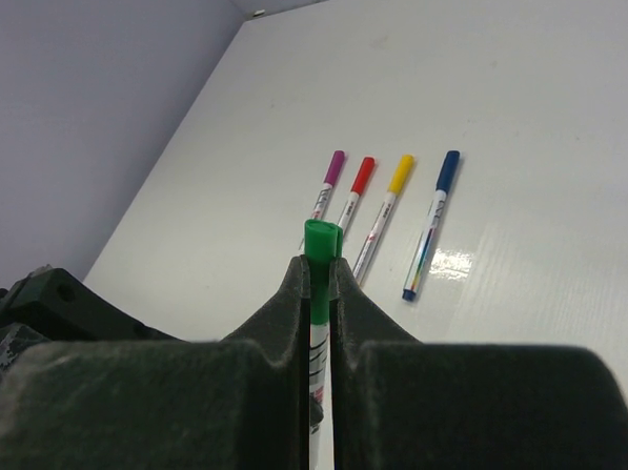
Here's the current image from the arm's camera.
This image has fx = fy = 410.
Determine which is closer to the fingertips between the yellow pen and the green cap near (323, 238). green cap
